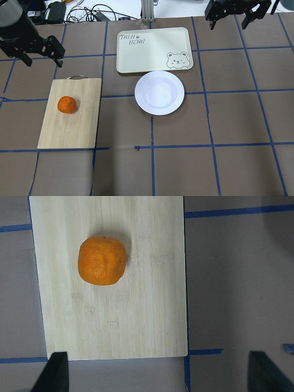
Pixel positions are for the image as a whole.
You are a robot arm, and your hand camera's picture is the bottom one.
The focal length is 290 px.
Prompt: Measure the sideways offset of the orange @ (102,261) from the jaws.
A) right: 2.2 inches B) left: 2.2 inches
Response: B

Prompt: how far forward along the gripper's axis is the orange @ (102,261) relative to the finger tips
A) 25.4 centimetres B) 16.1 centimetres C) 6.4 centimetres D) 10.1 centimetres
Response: A

